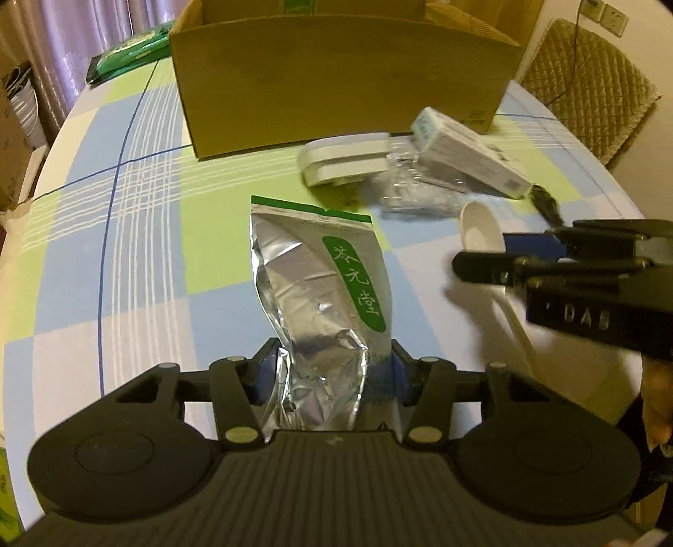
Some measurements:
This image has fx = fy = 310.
how far away is pixel 154,41 from the camera in this shot
[inches] Format: JSON
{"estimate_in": 14.1}
how far away is pixel 202,38 from the camera in this shot
[inches] Format: JSON
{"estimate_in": 6.5}
how far away is pixel 272,281 from the camera in this shot
[inches] Format: JSON
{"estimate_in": 5.5}
how far away is pixel 304,62 from the camera in this shot
[inches] Format: JSON
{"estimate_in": 8.2}
how far away is pixel 199,254 from the camera in this shot
[inches] Format: JSON
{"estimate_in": 8.3}
how far away is pixel 321,73 from the camera in this shot
[inches] Format: JSON
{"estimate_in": 8.7}
i need the depth for pixel 220,190
[inches] Format: JSON
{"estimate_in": 9.7}
